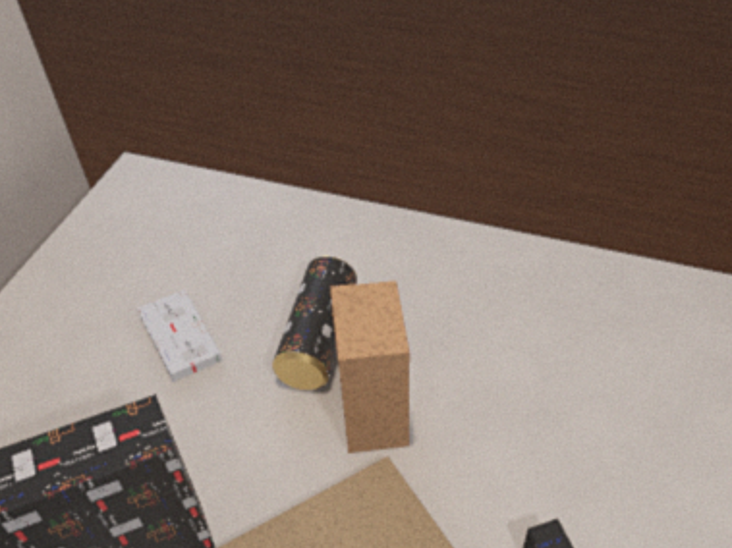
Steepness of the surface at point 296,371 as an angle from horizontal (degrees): 90
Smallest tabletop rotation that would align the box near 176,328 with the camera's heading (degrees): 27
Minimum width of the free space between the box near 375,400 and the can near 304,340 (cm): 0.7
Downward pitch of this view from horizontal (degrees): 45
